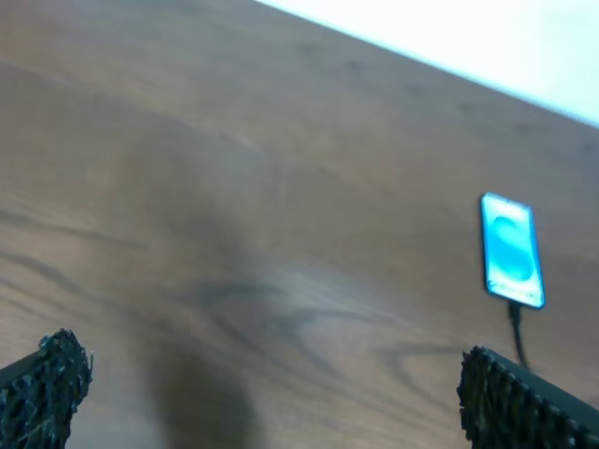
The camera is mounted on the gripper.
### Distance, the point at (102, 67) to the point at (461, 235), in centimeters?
50.8

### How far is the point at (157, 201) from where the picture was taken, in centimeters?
42.6

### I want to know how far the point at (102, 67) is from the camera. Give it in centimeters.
50.5

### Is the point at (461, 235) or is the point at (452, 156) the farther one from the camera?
point at (452, 156)

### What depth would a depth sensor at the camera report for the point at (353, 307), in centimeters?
43.0

